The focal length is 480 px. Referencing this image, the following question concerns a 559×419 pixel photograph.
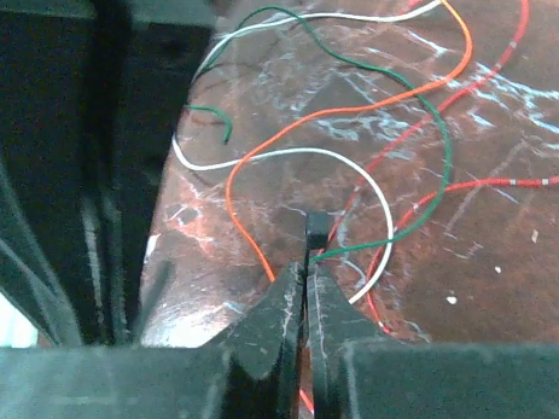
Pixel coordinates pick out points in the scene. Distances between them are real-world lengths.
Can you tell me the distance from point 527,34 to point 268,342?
10.61 inches

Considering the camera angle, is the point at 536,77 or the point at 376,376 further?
the point at 536,77

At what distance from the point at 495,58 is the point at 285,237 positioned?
0.527 ft

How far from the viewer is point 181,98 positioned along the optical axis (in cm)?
12.1

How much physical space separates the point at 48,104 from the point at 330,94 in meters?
0.211

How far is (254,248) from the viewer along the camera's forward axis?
0.246m

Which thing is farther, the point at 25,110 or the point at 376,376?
the point at 25,110

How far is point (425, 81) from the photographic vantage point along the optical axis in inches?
10.74

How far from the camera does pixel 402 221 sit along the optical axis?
0.228m

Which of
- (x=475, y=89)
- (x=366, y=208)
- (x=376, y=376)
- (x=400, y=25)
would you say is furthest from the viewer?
(x=400, y=25)

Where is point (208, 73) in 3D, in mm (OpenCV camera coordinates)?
(-50, -96, 339)

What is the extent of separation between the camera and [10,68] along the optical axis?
9.2cm

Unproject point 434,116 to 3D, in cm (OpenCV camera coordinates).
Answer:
(8.5, -5.1, 25.7)

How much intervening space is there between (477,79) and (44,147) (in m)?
0.234

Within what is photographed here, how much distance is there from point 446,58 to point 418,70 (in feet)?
0.060

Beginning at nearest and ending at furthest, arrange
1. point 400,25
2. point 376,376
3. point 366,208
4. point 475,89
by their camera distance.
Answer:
point 376,376
point 366,208
point 475,89
point 400,25

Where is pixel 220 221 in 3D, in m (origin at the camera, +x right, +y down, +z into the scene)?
(-0.032, 0.007, 0.262)

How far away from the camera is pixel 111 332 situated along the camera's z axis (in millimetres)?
139

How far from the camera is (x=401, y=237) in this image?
0.223 m

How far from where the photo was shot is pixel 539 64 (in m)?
0.255

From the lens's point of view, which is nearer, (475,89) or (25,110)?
(25,110)

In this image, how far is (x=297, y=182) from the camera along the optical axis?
260 mm
